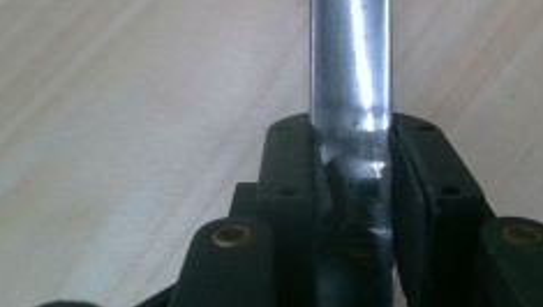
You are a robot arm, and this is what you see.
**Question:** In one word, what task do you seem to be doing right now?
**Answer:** Grasping

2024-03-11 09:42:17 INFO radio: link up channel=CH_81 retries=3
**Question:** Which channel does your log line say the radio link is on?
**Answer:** CH_81

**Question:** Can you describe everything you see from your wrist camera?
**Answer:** I see my black gripper jaws on either side of a shiny, silver metal tube or rod that runs up out of the top of the view. Behind it is a pale surface with a wood-grain pattern, with nothing else lying on it in view.

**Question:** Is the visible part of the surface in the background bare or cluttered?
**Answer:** Bare

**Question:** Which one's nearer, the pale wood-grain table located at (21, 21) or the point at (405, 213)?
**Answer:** point at (405, 213)

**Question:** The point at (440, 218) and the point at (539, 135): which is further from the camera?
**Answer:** point at (539, 135)

